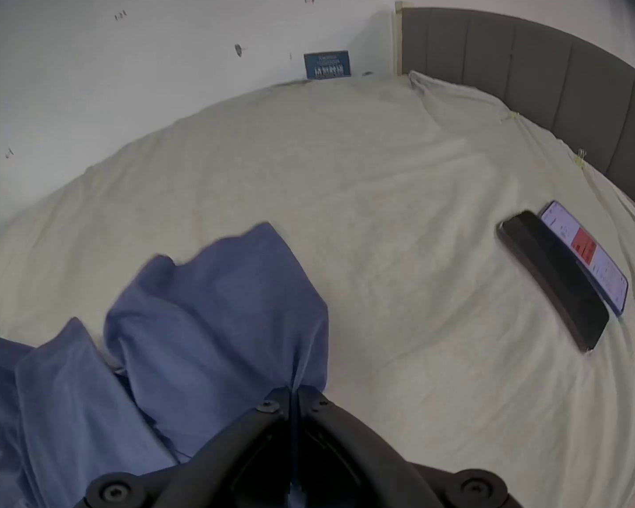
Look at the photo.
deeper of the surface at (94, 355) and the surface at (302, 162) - The surface at (302, 162).
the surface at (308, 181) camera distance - 278mm.
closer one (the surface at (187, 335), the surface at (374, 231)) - The surface at (187, 335).
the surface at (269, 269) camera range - 186mm.
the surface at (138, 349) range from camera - 145mm.
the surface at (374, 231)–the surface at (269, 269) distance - 99mm.
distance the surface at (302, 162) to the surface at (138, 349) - 273mm.
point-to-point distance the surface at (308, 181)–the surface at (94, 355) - 282mm.
